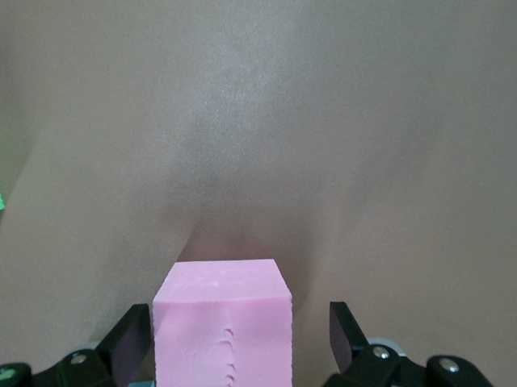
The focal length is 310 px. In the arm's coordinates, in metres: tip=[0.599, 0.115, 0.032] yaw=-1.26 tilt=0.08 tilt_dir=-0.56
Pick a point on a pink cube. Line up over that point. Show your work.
Pink cube: pixel (222, 326)
Where the gripper would land: (239, 308)
Error right in the picture ≈ -0.008 m
Error up in the picture ≈ 0.001 m
Picture right, in the arm's axes = (cos(yaw), sin(yaw)) = (cos(-1.26), sin(-1.26)) = (0.306, -0.952)
Picture up, in the arm's axes = (-sin(yaw), cos(yaw)) = (0.952, 0.306)
Move = error right × picture right + error up × picture up = -0.008 × (0.306, -0.952) + 0.001 × (0.952, 0.306) = (-0.001, 0.008) m
New position = tip + move = (0.599, 0.115) + (-0.001, 0.008) = (0.598, 0.123) m
Length of the move = √((-0.001)² + 0.008²) = 0.008 m
Already lined up (within 0.02 m)? 0.008 < 0.02, so yes
